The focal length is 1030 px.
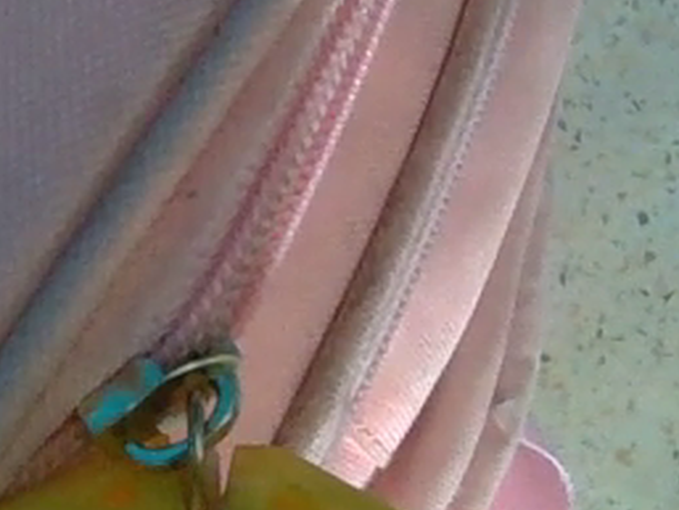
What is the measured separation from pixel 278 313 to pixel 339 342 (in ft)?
0.035

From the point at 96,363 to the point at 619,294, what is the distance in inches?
8.47

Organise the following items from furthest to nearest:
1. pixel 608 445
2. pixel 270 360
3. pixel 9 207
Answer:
1. pixel 608 445
2. pixel 270 360
3. pixel 9 207

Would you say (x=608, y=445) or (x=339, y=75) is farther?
(x=608, y=445)

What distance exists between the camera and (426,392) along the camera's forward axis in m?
0.153

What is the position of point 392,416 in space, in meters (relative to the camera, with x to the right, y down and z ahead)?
(0.007, 0.022, 0.146)

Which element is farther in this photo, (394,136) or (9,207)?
(394,136)

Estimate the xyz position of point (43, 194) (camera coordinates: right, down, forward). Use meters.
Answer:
(-0.023, -0.005, 0.079)

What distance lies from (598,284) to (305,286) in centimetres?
18.2

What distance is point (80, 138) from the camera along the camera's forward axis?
0.264ft

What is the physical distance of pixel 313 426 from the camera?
0.110 meters

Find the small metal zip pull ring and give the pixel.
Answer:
[183, 410]

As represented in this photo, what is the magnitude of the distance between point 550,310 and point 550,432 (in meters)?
0.030

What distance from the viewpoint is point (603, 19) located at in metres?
0.275

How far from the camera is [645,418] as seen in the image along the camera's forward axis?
283mm

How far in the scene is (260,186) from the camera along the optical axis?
0.092 m

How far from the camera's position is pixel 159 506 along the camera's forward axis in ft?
0.260

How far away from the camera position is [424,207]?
4.61 inches
